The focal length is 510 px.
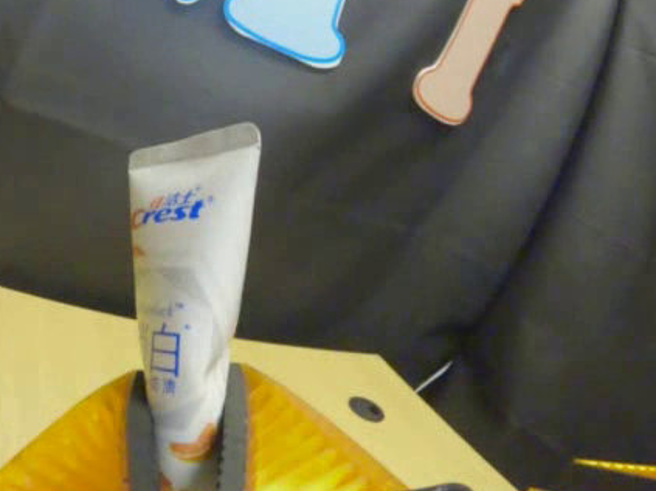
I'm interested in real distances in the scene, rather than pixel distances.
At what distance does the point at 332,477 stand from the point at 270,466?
13 mm

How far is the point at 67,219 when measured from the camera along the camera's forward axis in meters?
0.587

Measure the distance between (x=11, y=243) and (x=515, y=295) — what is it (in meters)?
0.952

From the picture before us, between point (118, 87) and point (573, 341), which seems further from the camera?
point (573, 341)

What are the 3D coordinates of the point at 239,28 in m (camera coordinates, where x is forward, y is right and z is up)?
(0.570, -0.103, 0.314)

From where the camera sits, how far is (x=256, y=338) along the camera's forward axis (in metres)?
0.841

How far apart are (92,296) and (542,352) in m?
0.854

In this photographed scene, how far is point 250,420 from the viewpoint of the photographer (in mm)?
115

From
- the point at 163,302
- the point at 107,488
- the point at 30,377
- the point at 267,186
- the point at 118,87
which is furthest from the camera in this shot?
the point at 267,186

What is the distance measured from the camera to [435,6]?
70.3 centimetres

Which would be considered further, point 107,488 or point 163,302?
point 163,302

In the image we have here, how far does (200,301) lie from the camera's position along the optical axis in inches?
4.21

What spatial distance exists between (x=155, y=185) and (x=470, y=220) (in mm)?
922

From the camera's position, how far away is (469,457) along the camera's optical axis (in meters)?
0.660

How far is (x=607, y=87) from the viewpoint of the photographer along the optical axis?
0.918 metres

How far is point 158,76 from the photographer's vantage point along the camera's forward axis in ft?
1.829

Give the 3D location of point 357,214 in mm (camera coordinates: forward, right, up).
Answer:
(810, 49, 56)

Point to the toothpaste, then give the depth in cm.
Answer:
(188, 274), 10.5 cm
